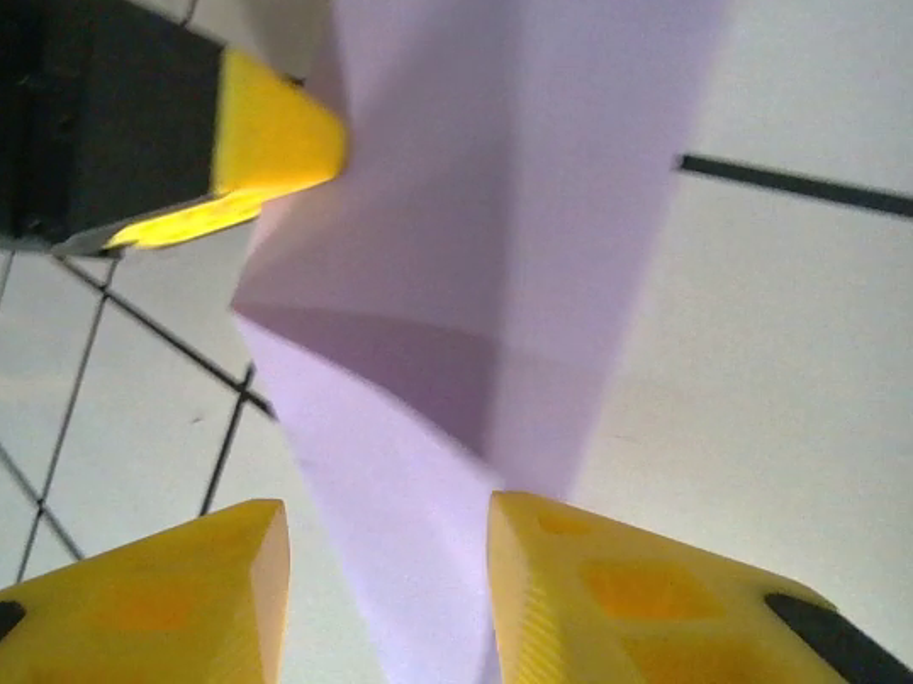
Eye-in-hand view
Lining my fingers up with the paper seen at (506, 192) takes a sideways move of 3 cm to the right.
In the eye-in-hand camera, the up/down gap between the gripper's aim and the paper is 2 cm up.
The approach-axis offset between the TCP and the paper is 9 cm.
